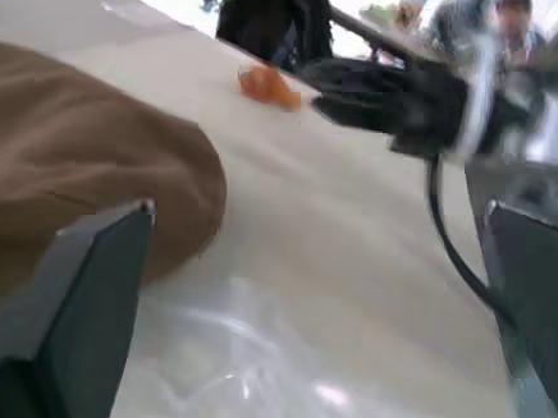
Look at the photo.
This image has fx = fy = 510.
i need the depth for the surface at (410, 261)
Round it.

0.33 meters

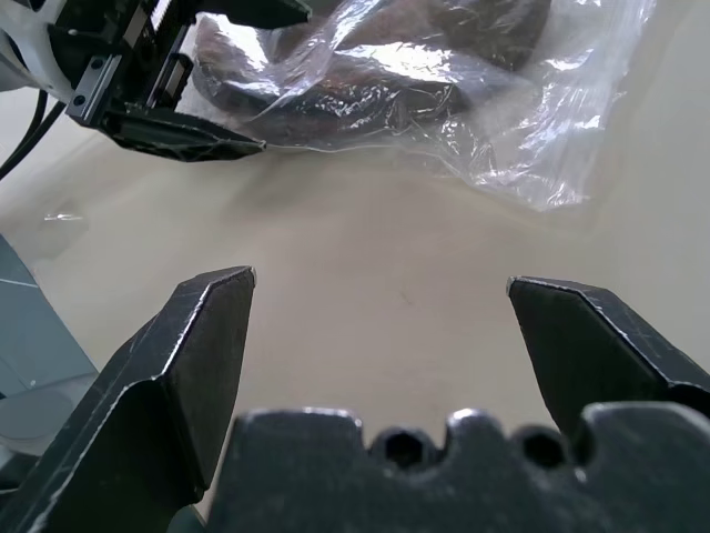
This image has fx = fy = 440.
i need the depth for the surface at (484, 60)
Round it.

0.20 meters

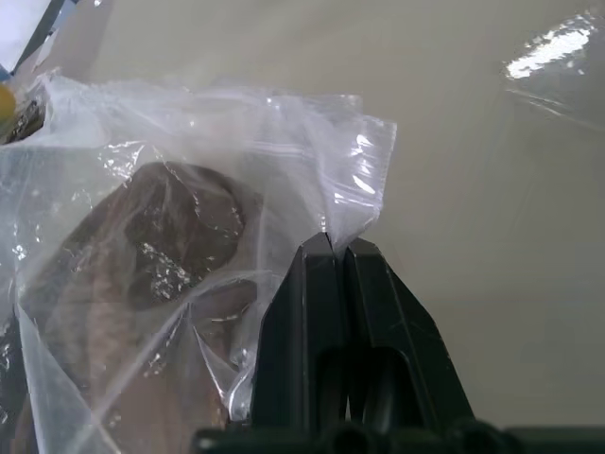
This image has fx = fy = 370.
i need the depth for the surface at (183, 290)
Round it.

0.12 meters

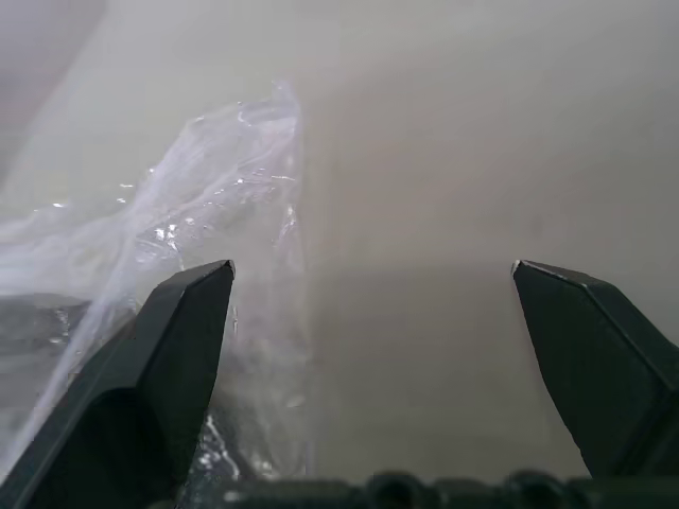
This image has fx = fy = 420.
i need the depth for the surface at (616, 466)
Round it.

0.06 meters

